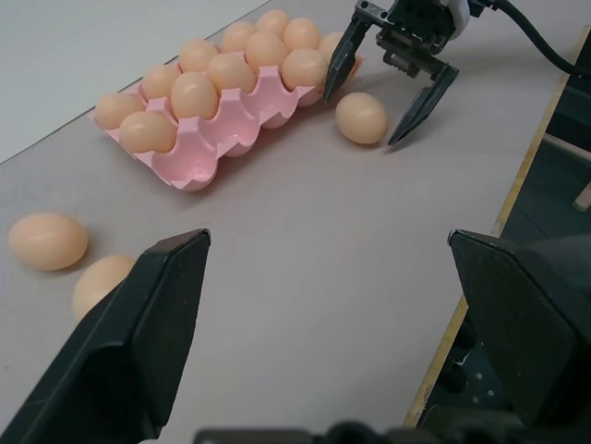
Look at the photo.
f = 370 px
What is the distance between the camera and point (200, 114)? Looks like 11.6 in.
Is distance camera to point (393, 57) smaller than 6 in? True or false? false
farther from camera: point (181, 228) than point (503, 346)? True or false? true
